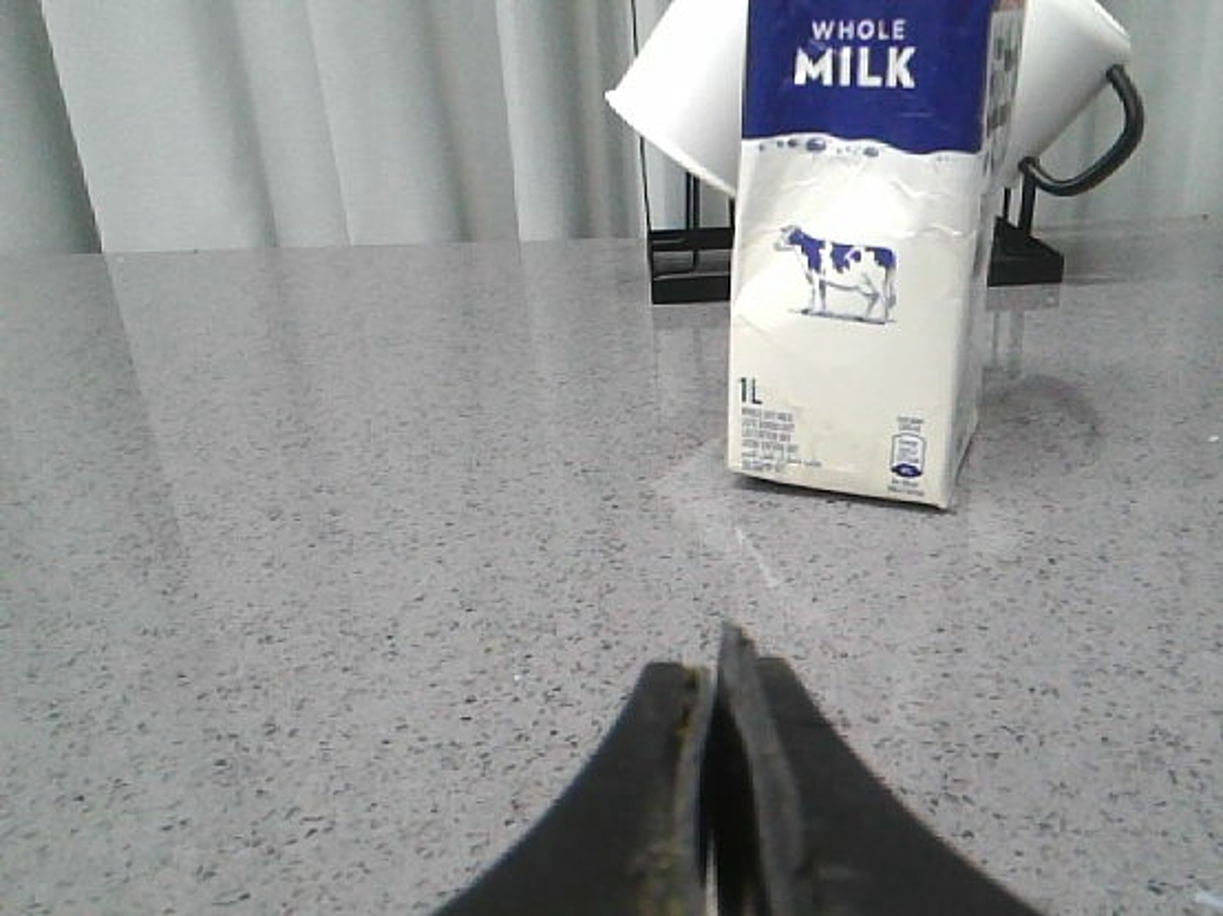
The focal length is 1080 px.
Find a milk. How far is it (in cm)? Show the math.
Position in the image: (875, 115)
Edges: (737, 230), (988, 255)
Span in pixels = √((988 − 737)² + (255 − 230)²) = 252 px
Physical span ≈ 7.4 cm
Distance = focal length × physical span ÷ span in pixels = 1080 × 7.4 ÷ 252 = 31.7 cm
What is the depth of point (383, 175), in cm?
73.2
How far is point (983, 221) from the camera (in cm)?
31.8
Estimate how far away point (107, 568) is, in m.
0.332
